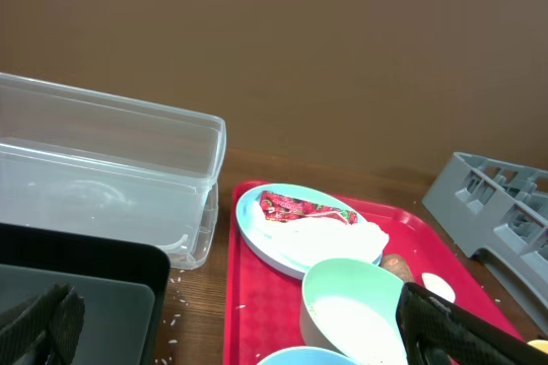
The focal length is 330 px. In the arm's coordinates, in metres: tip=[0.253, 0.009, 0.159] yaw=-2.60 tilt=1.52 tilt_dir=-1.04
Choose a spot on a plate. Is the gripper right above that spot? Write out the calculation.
Plate: at (269, 243)
Spot straight below the gripper: below the image
Gap right in the image: about 0.070 m
Gap up in the image: about 0.233 m
Image right, in the arm's axes = (cos(yaw), sin(yaw)) = (cos(-2.60), sin(-2.60)) = (-0.857, -0.516)
Image up, in the arm's axes = (-sin(yaw), cos(yaw)) = (0.516, -0.857)
Move = gap right * image right + gap up * image up = 0.070 * (-0.857, -0.516) + 0.233 * (0.516, -0.857) = (0.060, -0.236) m
Target = tip + move = (0.253, 0.009) + (0.060, -0.236) = (0.313, -0.227) m
Distance to move = sqrt(0.060^2 + (-0.236)^2) = 0.244 m
Lined up (within 0.02 m)? 0.244 >= 0.02, so no
